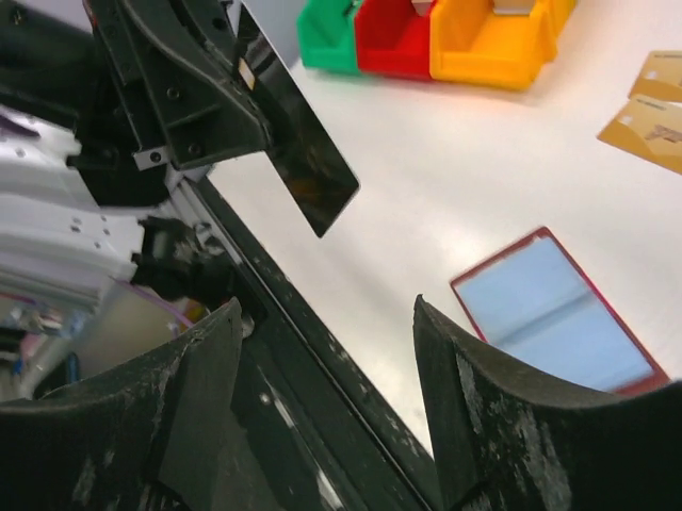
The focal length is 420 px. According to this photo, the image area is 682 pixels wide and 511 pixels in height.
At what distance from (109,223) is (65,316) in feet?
1.514

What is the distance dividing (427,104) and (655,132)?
0.244 metres

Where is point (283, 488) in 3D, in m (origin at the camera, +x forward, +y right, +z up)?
(0.435, -0.063, -0.242)

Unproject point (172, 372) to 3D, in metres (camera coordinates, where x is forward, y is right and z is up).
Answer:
(0.089, -0.037, -0.024)

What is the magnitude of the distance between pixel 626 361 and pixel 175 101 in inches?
13.91

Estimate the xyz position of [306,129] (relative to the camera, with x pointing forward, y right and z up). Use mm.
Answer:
(162, -15, 50)

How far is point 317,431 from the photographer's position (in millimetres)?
439

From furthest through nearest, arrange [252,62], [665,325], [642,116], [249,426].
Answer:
[249,426]
[642,116]
[665,325]
[252,62]

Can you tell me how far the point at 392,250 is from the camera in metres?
0.468

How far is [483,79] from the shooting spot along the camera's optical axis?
0.453 metres

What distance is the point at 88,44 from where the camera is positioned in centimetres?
23.2

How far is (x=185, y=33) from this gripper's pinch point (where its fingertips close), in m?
0.151

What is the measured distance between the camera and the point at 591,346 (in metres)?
0.327

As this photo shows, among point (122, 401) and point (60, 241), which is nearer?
point (122, 401)

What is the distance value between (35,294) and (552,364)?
2.556 feet

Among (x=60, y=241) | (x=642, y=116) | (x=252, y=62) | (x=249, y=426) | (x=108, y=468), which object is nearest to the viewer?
(x=108, y=468)

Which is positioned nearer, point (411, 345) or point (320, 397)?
point (411, 345)

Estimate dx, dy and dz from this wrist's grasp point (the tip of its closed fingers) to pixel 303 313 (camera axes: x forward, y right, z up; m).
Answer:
(0.358, -0.043, -0.048)

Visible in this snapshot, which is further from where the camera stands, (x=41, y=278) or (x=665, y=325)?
(x=41, y=278)

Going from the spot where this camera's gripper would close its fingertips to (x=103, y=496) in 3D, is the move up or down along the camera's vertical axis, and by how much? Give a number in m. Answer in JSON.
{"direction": "down", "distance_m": 0.019}

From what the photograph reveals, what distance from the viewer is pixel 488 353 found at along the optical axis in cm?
9.6

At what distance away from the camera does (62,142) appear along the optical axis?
327 millimetres

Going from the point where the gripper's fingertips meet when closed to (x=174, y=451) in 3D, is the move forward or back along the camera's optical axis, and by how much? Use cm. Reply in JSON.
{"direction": "back", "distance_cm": 5.9}

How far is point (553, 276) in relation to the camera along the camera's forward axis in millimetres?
362

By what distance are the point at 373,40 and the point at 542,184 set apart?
0.310 meters

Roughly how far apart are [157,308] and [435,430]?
25.37 inches

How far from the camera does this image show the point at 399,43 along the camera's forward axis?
0.579m
